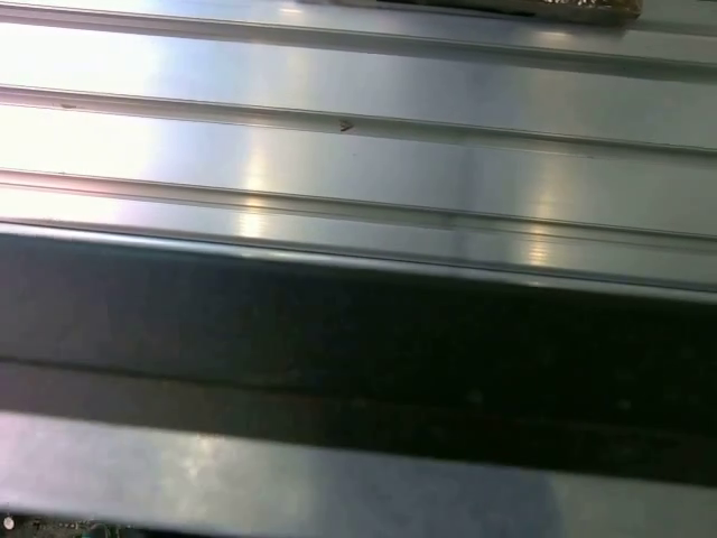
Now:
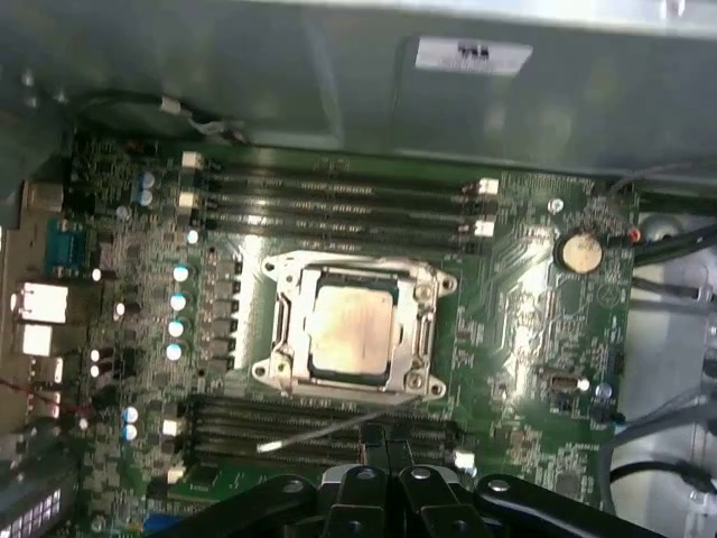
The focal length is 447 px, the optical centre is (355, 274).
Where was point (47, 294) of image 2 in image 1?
out of view
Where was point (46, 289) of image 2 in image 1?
out of view
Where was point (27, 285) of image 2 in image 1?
out of view
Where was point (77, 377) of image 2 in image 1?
out of view
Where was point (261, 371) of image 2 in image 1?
out of view
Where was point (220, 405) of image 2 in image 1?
out of view
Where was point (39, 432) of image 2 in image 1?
out of view
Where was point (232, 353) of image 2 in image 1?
out of view
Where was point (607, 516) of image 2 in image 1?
on the gripper
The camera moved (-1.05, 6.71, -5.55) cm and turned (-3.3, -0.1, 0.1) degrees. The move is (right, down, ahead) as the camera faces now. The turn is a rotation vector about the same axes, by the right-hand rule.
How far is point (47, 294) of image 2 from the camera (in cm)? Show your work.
Same point in image 1: out of view, so can't triangulate
Depth ≈ 21.0 cm
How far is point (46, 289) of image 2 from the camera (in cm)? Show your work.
Same point in image 1: out of view, so can't triangulate
Depth ≈ 21.0 cm
